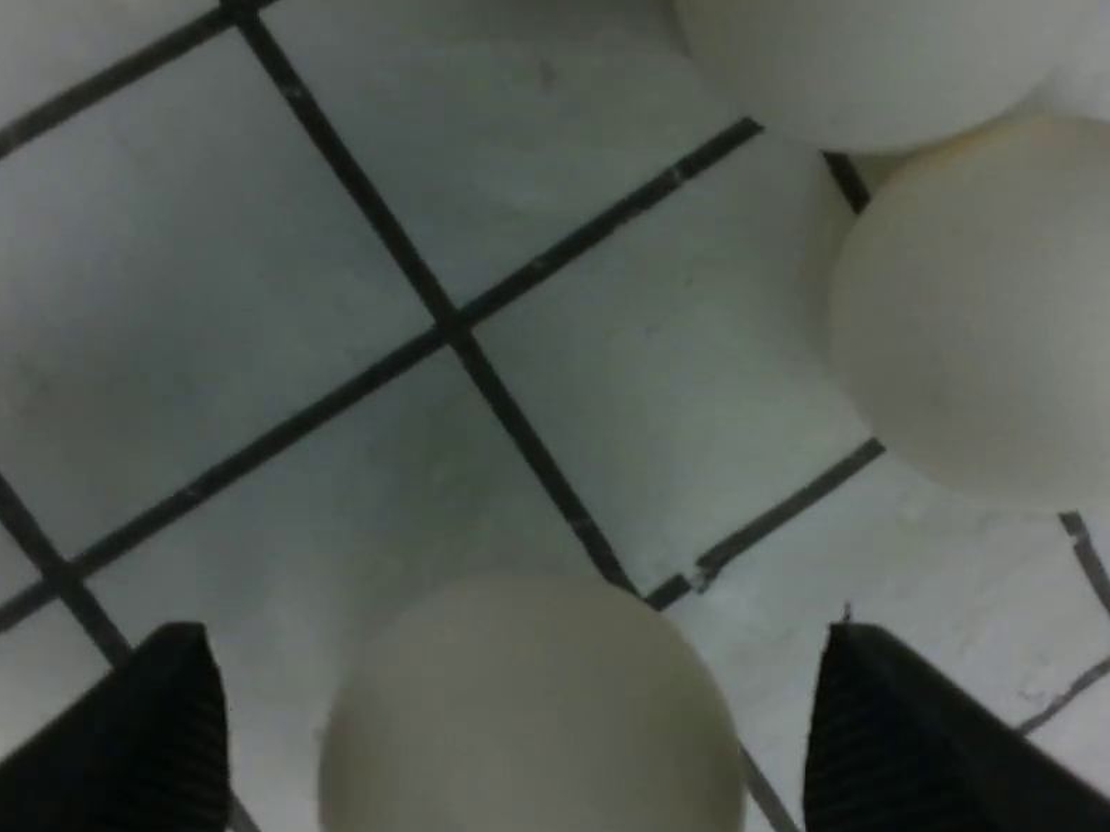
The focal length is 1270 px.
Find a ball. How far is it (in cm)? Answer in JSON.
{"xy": [1050, 339], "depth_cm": 12.8}
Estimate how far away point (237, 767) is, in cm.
13.9
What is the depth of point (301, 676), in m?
0.140
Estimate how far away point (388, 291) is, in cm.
14.1
